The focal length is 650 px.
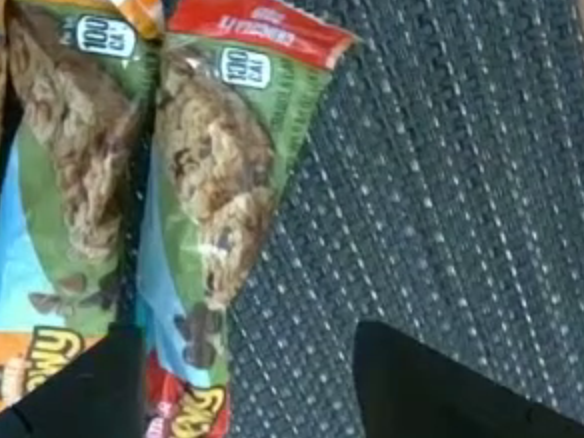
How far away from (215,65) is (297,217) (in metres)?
0.05

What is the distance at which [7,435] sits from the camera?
0.06 metres

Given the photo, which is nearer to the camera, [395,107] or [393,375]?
[393,375]

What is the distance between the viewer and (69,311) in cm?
14.6

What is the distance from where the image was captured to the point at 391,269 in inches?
6.83

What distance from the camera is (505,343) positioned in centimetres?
18.7

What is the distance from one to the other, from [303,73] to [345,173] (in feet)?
0.14

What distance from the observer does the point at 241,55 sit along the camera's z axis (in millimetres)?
122

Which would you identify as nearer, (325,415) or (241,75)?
(241,75)

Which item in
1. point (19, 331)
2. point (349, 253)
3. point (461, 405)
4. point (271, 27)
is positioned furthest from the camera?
point (349, 253)

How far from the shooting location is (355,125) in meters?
0.16

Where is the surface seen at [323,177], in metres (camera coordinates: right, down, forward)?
(0.007, -0.010, 0.162)

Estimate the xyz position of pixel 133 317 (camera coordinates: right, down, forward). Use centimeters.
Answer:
(-3.9, 2.4, 15.4)

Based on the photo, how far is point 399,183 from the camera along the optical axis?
0.17 metres

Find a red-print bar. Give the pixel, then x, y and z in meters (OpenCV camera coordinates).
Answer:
(217,233), at (-0.015, 0.003, 0.130)

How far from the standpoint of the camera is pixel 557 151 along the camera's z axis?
0.17 meters

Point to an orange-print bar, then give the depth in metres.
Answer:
(57, 191), 0.132 metres

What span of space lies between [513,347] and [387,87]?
83mm
